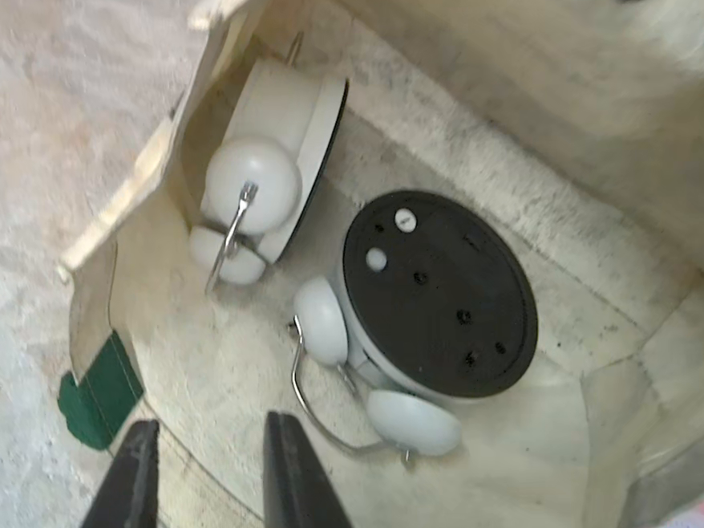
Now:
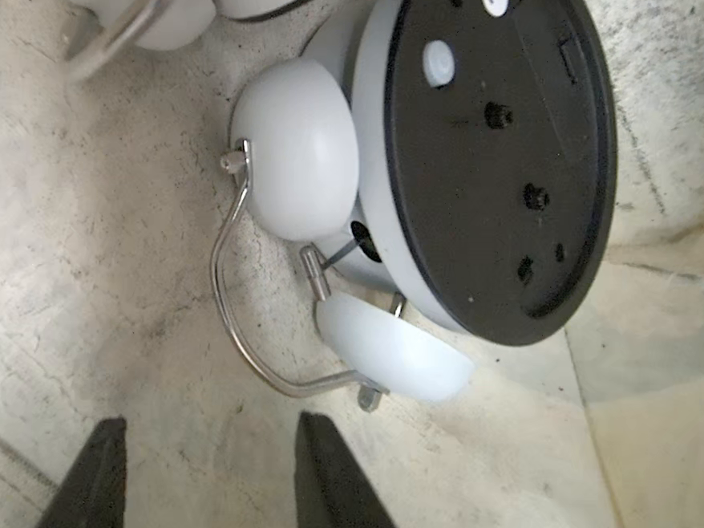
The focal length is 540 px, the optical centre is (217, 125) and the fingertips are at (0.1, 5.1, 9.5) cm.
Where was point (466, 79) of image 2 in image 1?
[396, 263]
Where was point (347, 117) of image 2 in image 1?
[333, 296]
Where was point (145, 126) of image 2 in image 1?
[250, 320]
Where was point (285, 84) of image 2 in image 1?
[306, 287]
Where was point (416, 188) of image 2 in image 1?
[374, 322]
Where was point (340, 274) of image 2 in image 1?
[365, 380]
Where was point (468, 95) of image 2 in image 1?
[400, 271]
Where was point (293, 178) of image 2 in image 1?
[317, 331]
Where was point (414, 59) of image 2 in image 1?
[360, 260]
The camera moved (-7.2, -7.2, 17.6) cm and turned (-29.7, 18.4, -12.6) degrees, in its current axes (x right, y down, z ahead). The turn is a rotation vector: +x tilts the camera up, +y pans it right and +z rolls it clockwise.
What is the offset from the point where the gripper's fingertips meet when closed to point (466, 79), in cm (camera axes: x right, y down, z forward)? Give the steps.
Same point in image 1: (396, 263)
Lens distortion: small
Corrected for the turn = (396, 263) rotated by (29.7, -18.4, 12.6) degrees = (212, -8)
Parallax in x = 212 - 466 = -254 px
Pixels from centre = 212 - 217 = -5 px
Depth = (focal length × move right - pixels from centre × move ahead) / parallax = (540 × (-7.2) - (-5) × 17.6) / (-254) = (-3888 - (-88)) / (-254) = -3800 / (-254) = 15.0 cm
Right of the camera = (x - centre x) × depth / focal length = (466 - 217) × 15.0 / 540 = 6.9 cm
Down from the camera = (y - centre y) × depth / focal length = (79 - 125) × 15.0 / 540 = -1.3 cm
Offset = (right, down, depth) - fingertips = (6.9, -1.3, 15.0) - (0.1, 5.1, 9.5) = (6.8, -6.4, 5.5) cm
Between the fingers? no
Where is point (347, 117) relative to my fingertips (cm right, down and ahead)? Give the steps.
Same point in image 1: (333, 296)
Lens distortion: small
Corrected for the turn = (333, 296) rotated by (29.7, -18.4, 12.6) degrees = (147, 10)
Parallax in x = 147 - 347 = -200 px
Pixels from centre = 147 - 217 = -70 px
Depth = (focal length × move right - pixels from centre × move ahead) / parallax = (540 × (-7.2) - (-70) × 17.6) / (-200) = (-3888 - (-1232)) / (-200) = -2656 / (-200) = 13.3 cm
Right of the camera = (x - centre x) × depth / focal length = (347 - 217) × 13.3 / 540 = 3.2 cm
Down from the camera = (y - centre y) × depth / focal length = (117 - 125) × 13.3 / 540 = -0.2 cm
Offset = (right, down, depth) - fingertips = (3.2, -0.2, 13.3) - (0.1, 5.1, 9.5) = (3.1, -5.3, 3.8) cm
Between the fingers? no
